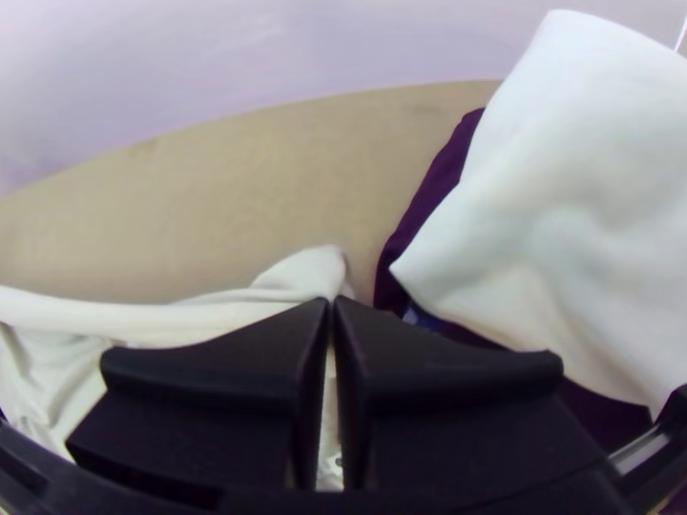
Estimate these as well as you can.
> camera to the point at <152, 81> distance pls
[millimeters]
357 mm from the camera.
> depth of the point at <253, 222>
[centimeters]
That's 25.0 cm.
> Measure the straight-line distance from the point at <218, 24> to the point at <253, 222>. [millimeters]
Best guess: 270 mm.
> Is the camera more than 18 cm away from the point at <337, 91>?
Yep
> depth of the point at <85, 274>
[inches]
Somewhere near 9.9 in.
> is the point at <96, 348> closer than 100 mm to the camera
Nope
